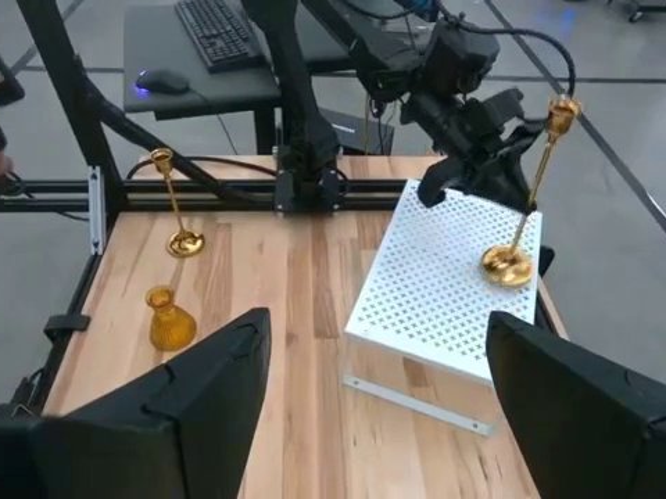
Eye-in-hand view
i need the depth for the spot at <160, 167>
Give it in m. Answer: 0.688 metres
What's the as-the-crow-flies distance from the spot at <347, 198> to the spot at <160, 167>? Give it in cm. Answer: 36.1 centimetres
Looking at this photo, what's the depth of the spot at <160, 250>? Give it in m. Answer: 0.797 metres
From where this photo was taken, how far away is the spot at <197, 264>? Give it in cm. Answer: 77.9 centimetres
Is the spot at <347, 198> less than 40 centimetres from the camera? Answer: No
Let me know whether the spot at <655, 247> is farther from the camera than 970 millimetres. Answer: Yes
